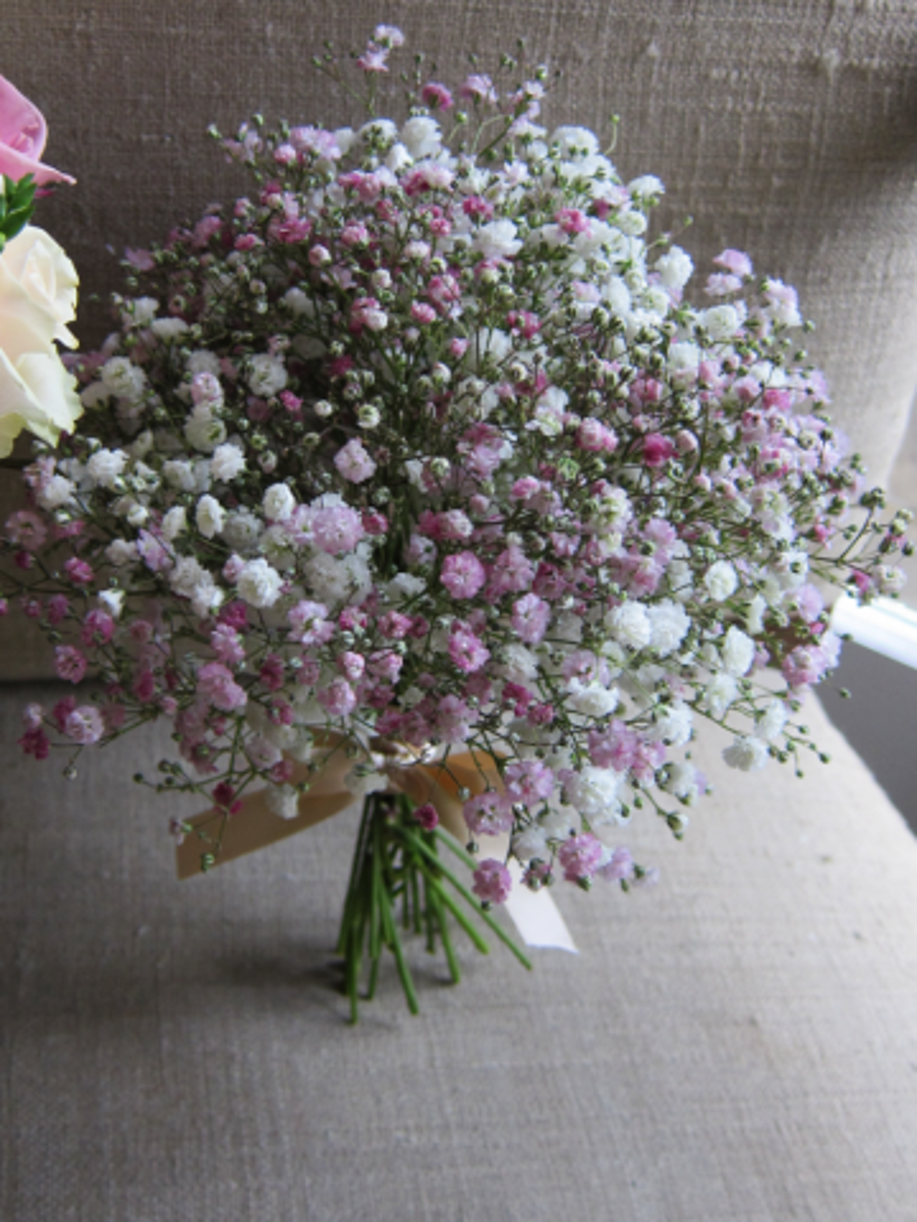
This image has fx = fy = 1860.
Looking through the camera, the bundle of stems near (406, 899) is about 57.0 cm away.
